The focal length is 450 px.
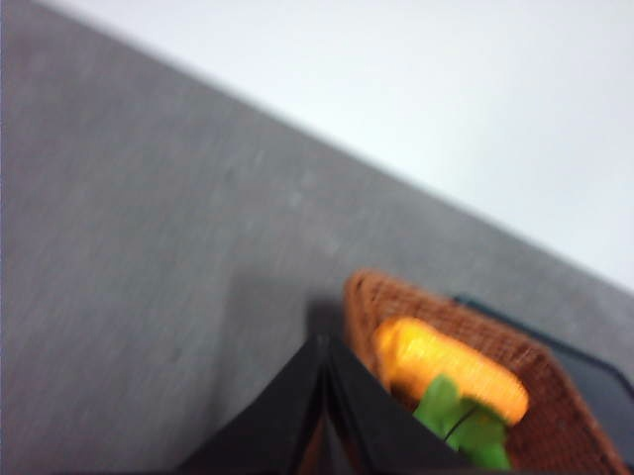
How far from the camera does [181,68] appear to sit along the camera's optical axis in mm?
663

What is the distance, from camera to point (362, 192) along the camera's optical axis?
640 mm

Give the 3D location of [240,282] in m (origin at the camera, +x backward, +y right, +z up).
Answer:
(-0.344, -0.068, -0.035)

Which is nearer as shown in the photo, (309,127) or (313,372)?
(313,372)

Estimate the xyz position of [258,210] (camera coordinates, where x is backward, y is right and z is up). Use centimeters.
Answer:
(-44.4, -7.1, 2.6)

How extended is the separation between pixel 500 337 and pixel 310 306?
0.154 m

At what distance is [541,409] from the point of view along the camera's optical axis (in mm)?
339

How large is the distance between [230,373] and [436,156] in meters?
0.619

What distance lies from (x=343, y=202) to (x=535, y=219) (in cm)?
49.1

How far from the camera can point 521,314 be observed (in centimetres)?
58.4

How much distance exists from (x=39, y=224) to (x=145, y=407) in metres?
0.144

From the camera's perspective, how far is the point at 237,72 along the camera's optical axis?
693mm

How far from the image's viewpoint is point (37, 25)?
0.522 metres

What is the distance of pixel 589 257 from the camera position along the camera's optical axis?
3.096 feet

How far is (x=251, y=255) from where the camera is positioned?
1.242 feet

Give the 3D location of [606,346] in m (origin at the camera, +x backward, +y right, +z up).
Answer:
(-0.650, 0.398, -0.158)

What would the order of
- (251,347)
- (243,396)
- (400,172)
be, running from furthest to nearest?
(400,172) > (251,347) > (243,396)

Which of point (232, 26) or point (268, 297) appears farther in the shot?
point (232, 26)

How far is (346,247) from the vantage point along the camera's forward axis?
0.479 metres

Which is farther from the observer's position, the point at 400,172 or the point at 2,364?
the point at 400,172

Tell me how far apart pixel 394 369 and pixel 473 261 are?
0.400 m

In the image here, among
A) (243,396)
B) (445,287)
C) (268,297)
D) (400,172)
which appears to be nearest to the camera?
(243,396)

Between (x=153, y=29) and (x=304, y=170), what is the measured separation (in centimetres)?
31.0
